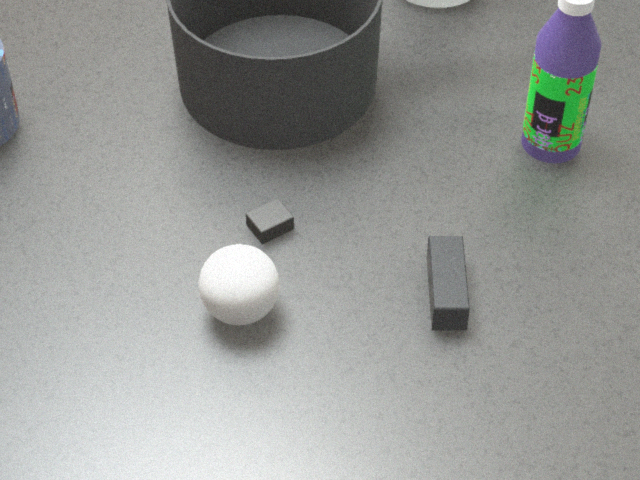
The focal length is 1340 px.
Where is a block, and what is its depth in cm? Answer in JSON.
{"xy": [270, 221], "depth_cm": 117.5}
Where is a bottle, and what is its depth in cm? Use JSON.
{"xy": [561, 83], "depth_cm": 117.0}
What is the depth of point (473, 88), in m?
1.311
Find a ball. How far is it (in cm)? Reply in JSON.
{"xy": [239, 284], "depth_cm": 107.5}
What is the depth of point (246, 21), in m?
1.372
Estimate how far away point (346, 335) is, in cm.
111.5
